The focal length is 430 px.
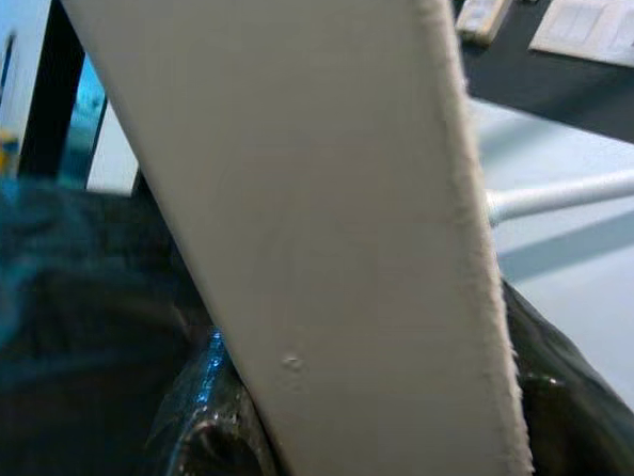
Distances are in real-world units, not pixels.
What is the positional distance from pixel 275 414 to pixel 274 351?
11 mm

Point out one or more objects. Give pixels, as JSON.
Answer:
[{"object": "white board", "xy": [320, 229]}]

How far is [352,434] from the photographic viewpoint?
0.065 meters

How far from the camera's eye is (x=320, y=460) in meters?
0.067

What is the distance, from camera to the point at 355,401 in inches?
2.48

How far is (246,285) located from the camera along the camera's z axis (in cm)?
6.1

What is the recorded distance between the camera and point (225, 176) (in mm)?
58

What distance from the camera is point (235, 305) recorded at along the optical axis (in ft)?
0.204

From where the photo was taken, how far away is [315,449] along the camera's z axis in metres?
0.066

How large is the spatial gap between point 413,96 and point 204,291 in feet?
0.132

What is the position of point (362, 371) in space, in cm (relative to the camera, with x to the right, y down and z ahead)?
(0.6, 1.9, 6.1)

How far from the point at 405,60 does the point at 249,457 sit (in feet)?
0.196

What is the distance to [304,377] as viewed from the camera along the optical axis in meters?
0.063

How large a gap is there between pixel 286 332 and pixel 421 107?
0.036 m

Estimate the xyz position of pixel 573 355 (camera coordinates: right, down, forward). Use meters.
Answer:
(0.036, 0.017, 0.061)
